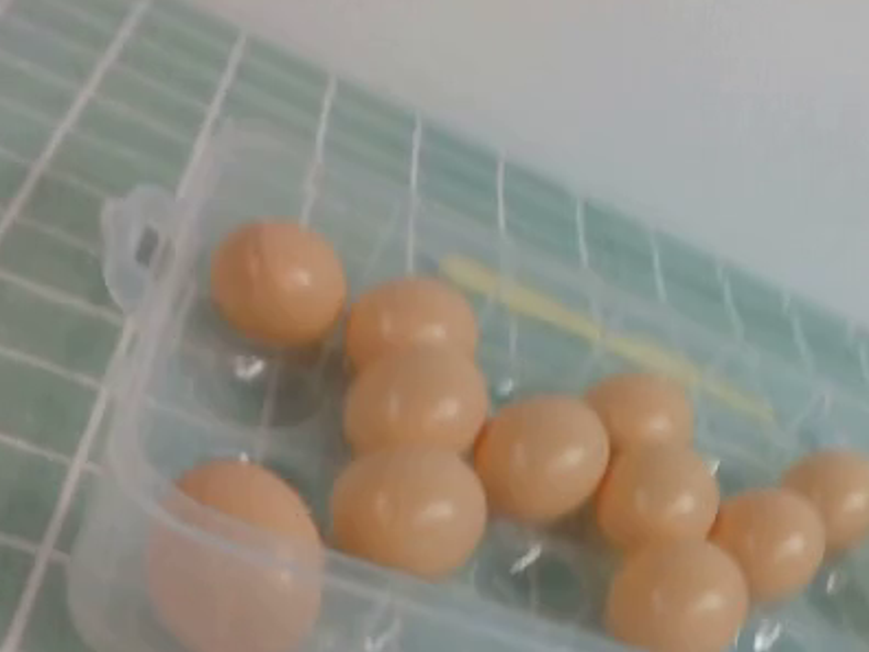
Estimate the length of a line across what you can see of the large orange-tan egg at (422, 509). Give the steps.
Real size ≈ 4.5 cm
Edge pixels: (337, 484), (484, 528)
Size in the image = sqrt((484 - 337)^2 + (528 - 484)^2) = 153 px
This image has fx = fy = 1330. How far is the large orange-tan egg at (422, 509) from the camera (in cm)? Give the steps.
Distance from the camera = focal length * real size / size in the image = 1330 * 4.5 / 153 = 39.1 cm
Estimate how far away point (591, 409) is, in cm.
45.2
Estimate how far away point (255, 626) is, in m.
0.31
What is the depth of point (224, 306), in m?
0.45
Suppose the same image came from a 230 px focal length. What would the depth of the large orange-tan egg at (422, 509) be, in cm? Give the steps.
Distance from the camera = focal length * real size / size in the image = 230 * 4.5 / 153 = 6.8 cm
